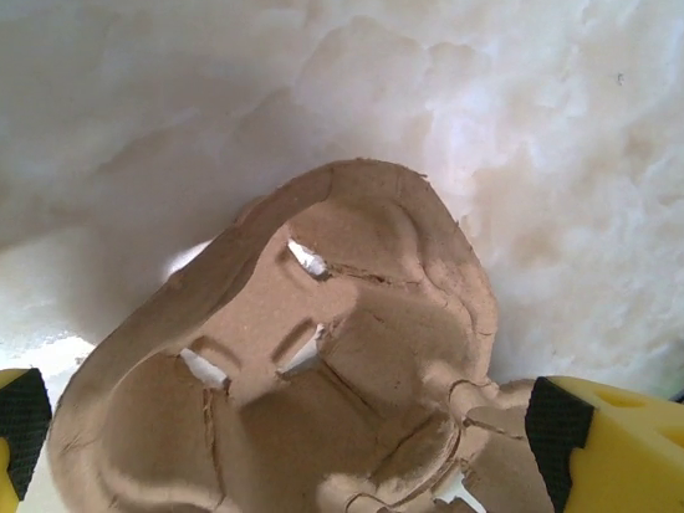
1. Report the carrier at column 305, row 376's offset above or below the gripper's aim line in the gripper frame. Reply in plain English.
Shift 1.9 in down.
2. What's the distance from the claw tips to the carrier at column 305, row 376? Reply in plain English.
2.9 in in a straight line.
